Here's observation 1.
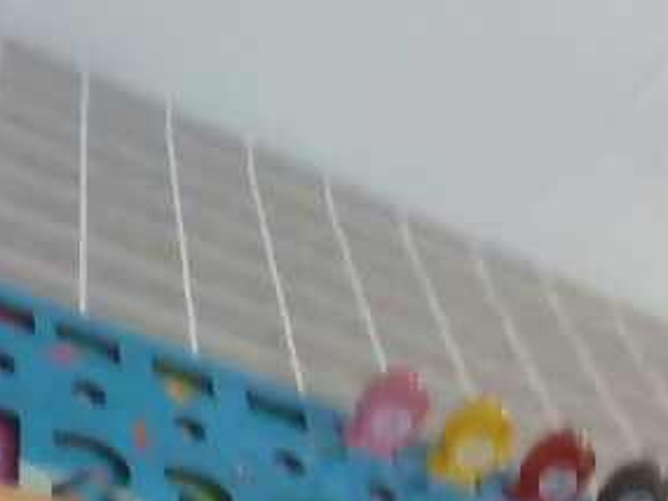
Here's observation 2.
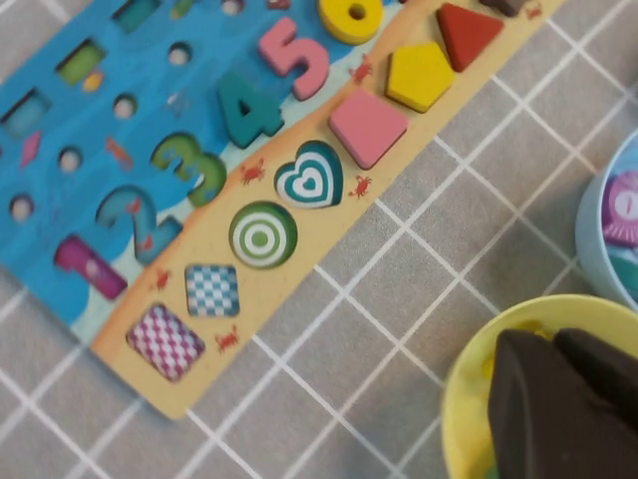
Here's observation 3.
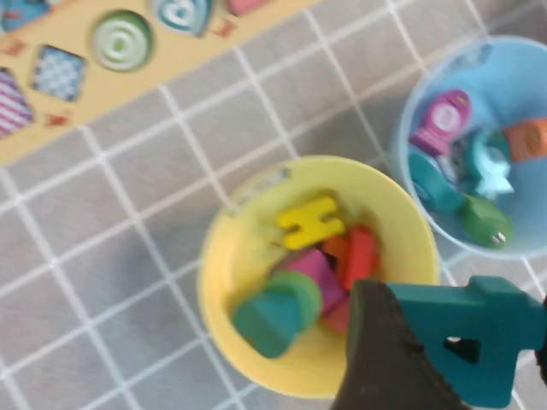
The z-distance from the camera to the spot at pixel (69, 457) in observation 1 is 42.9 centimetres.
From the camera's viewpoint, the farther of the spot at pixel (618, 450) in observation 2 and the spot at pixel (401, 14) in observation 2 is the spot at pixel (401, 14) in observation 2.
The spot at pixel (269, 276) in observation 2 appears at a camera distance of 30.9 centimetres.
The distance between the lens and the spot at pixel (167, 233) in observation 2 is 30.9 centimetres.
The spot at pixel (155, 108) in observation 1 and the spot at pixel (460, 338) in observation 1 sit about 20.7 centimetres from each other.
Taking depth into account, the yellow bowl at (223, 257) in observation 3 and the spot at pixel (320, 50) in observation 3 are 13.2 centimetres apart.
